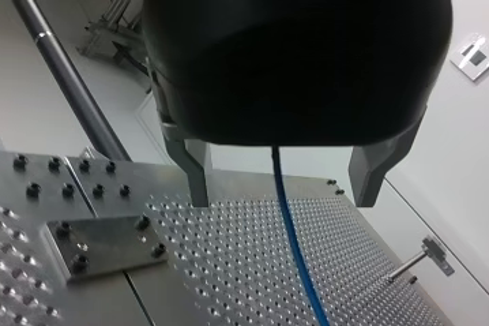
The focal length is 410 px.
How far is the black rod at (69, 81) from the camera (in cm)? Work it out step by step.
Physical span ≈ 2.7 cm
Edge pixels: (60, 87), (79, 76)
Span in pixels = √((79 − 60)² + (87 − 76)²) = 22 px
Distance from the camera = focal length × physical span ÷ span in pixels = 410 × 2.7 ÷ 22 = 50.3 cm
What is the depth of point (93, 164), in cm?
39.0
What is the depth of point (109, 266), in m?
0.31
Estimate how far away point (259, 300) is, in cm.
42.9
